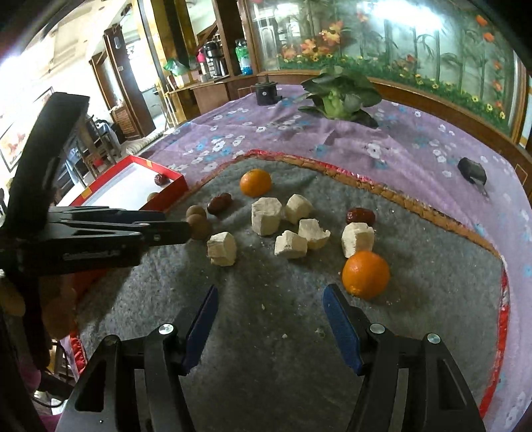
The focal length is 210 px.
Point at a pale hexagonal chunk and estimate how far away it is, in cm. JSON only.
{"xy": [266, 210], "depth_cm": 17.5}
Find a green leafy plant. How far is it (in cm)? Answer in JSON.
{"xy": [338, 92], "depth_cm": 29.1}
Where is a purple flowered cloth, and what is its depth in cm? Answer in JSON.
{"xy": [414, 152], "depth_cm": 25.7}
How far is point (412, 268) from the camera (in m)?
0.144
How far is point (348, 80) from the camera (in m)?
0.262
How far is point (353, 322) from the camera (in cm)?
7.6
